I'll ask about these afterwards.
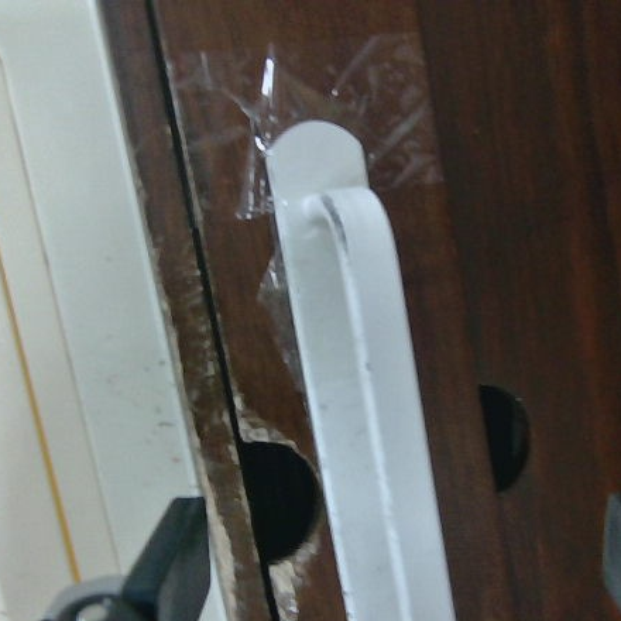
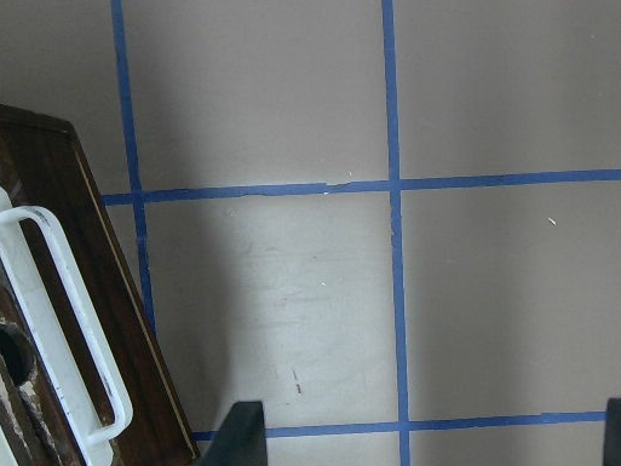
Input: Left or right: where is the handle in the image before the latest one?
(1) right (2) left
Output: 1
